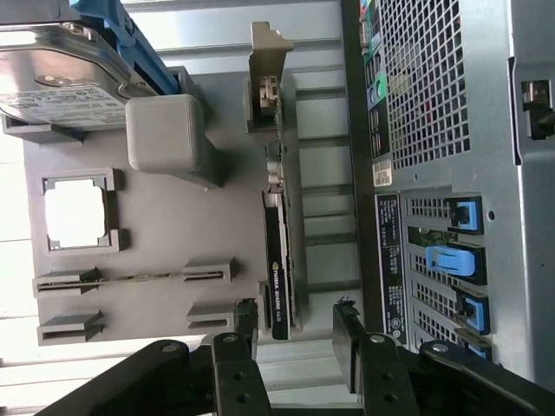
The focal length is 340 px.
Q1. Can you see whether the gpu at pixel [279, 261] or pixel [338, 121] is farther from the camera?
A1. pixel [338, 121]

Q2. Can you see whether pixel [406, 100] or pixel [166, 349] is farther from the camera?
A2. pixel [406, 100]

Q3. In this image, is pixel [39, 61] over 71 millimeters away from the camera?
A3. yep

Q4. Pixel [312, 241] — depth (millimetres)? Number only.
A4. 283

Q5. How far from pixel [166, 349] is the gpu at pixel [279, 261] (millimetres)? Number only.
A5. 109

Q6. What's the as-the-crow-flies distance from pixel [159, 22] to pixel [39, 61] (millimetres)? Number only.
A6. 163

